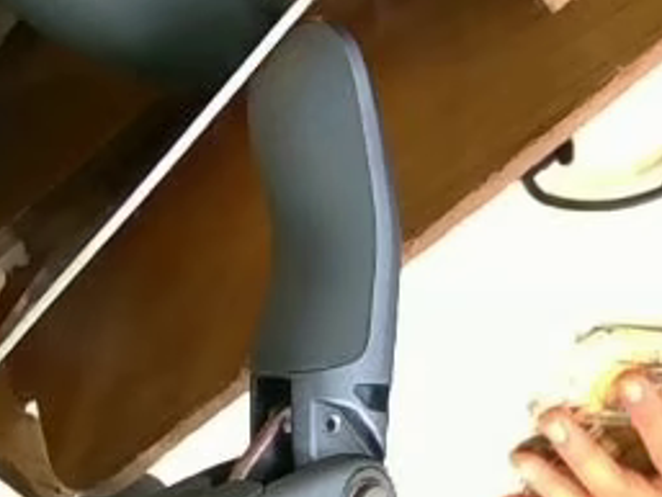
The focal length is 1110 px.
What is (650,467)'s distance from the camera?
51.9 cm

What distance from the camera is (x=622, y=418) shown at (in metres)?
0.510

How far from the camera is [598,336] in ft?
1.548

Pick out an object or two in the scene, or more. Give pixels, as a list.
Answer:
- thin white card (130, 204)

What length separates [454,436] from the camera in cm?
48.7

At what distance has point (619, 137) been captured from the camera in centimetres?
38.3

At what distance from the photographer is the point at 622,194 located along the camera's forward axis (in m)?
0.403

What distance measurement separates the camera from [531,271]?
0.425m
